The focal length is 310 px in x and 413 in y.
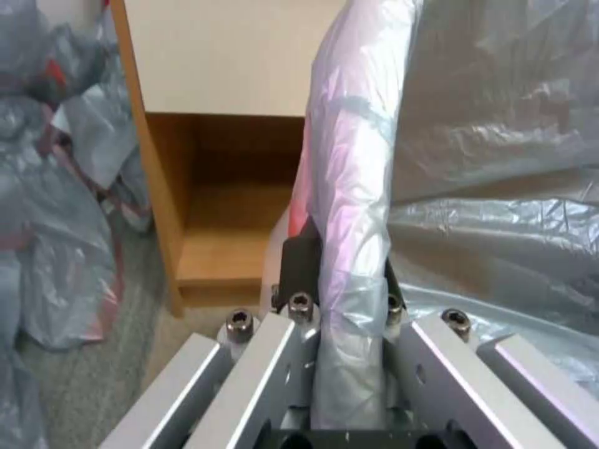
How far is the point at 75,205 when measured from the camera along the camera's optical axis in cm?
53.7

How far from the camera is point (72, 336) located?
448 mm

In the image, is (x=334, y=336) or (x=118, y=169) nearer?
(x=334, y=336)

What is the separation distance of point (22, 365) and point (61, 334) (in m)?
0.058

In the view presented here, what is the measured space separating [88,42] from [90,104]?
0.412 ft

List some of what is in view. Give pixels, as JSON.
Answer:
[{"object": "bag", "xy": [352, 206]}]

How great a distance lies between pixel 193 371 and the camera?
0.264 ft

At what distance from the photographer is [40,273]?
1.528 feet

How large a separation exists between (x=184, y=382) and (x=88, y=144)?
2.107 feet

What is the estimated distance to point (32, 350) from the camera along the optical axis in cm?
44.6

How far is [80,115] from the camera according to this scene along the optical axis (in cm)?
57.6

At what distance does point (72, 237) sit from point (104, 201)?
10.0 centimetres

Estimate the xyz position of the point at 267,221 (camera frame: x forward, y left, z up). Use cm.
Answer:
(56.1, 5.9, 0.4)

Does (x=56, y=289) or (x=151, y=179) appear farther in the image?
(x=56, y=289)

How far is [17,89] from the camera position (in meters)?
0.565

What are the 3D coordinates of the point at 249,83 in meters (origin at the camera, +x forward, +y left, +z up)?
(0.325, 0.054, 0.113)

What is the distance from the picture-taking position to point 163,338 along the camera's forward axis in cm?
48.1
